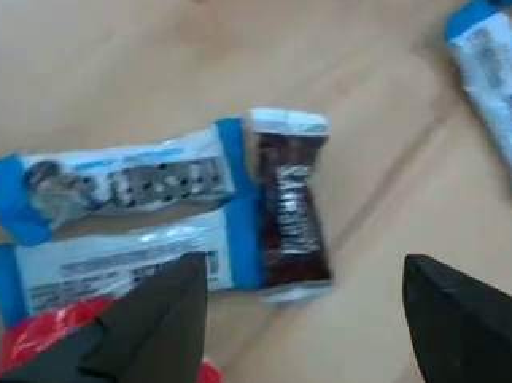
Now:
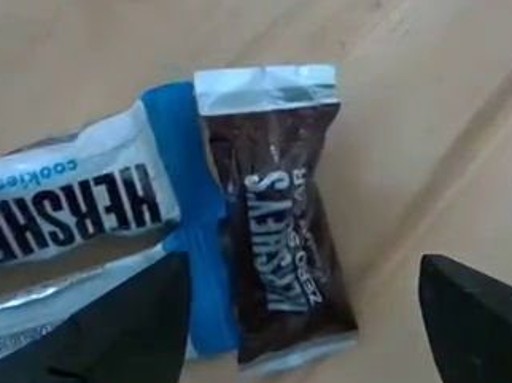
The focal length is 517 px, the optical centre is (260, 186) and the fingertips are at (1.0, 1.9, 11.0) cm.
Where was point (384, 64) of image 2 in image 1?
[348, 121]
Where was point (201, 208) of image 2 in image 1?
[244, 190]
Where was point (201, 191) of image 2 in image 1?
[245, 180]
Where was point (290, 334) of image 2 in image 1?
[295, 272]
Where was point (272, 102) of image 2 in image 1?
[292, 130]
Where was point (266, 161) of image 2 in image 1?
[288, 161]
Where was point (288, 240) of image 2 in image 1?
[298, 207]
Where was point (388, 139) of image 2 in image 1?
[351, 164]
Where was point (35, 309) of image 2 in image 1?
[140, 242]
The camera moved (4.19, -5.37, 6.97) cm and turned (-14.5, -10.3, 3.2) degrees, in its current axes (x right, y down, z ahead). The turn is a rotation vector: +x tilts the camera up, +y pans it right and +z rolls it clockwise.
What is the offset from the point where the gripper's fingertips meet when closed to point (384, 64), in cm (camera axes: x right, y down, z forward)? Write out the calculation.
In image 1: (348, 121)
Lens distortion: small
Without the rotation = (348, 121) rotated by (14.5, 10.3, -3.2) degrees = (450, -35)
Disparity in y = -35 - 64 = -99 px
Pixels from centre = -35 - 186 = -221 px
Depth = (focal length * move down - pixels from centre * move ahead) / disparity = (517 * (-5.37) - (-221) * 6.97) / (-99) = (-2776.29 - (-1540.37)) / (-99) = -1235.92 / (-99) = 12.5 cm
Right of the camera = (x - centre x) * depth / focal length = (384 - 260) * 12.5 / 517 = 3.0 cm
Down from the camera = (y - centre y) * depth / focal length = (64 - 186) * 12.5 / 517 = -2.9 cm
From the fingertips = (right, down, depth) - fingertips = (3.0, -2.9, 12.5) - (1.0, 1.9, 11.0) = (2.0, -4.8, 1.5) cm
Would closing now pinch that exact spot? no
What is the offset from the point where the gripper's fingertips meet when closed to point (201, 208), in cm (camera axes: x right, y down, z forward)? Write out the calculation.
In image 1: (244, 190)
Lens distortion: small
Without the rotation = (244, 190) rotated by (14.5, 10.3, -3.2) degrees = (335, 54)
Disparity in y = 54 - 208 = -154 px
Pixels from centre = 54 - 186 = -132 px
Depth = (focal length * move down - pixels from centre * move ahead) / disparity = (517 * (-5.37) - (-132) * 6.97) / (-154) = (-2776.29 - (-920.04)) / (-154) = -1856.25 / (-154) = 12.1 cm
Right of the camera = (x - centre x) * depth / focal length = (201 - 260) * 12.1 / 517 = -1.4 cm
Down from the camera = (y - centre y) * depth / focal length = (208 - 186) * 12.1 / 517 = 0.5 cm
From the fingertips = (right, down, depth) - fingertips = (-1.4, 0.5, 12.1) - (1.0, 1.9, 11.0) = (-2.4, -1.4, 1.1) cm
Would closing now pinch that exact spot? no
